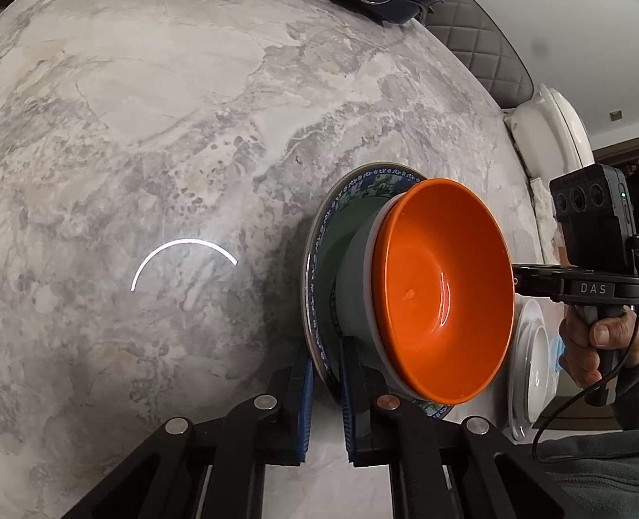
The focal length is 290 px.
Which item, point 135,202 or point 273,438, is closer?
point 273,438

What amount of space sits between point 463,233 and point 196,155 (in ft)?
0.524

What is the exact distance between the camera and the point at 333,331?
0.129 meters

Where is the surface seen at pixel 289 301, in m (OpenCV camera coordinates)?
(-0.017, 0.023, 0.160)

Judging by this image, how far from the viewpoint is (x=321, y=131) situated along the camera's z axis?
19.8 cm

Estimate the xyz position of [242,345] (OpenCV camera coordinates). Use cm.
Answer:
(-3.9, 4.3, 14.0)

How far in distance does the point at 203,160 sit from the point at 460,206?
14.5 cm

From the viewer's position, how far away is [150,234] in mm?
123

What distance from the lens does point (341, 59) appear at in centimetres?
23.3

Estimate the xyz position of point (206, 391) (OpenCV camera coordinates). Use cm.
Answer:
(-5.6, 6.4, 12.4)

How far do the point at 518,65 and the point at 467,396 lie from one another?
105.0 centimetres

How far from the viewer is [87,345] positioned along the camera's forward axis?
0.096 metres

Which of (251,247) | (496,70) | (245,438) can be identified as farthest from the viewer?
(496,70)

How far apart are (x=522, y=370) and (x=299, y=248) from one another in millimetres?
334

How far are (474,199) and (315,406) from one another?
15.1 cm

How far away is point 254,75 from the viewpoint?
0.572ft

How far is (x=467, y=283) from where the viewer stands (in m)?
0.165

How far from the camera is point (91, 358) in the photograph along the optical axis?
9.6 centimetres

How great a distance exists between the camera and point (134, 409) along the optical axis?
0.102m

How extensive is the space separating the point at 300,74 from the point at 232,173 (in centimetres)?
11.5

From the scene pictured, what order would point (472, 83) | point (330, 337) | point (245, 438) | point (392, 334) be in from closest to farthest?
1. point (245, 438)
2. point (392, 334)
3. point (330, 337)
4. point (472, 83)

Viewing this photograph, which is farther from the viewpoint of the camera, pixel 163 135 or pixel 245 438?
pixel 163 135

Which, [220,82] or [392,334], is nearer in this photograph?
[392,334]
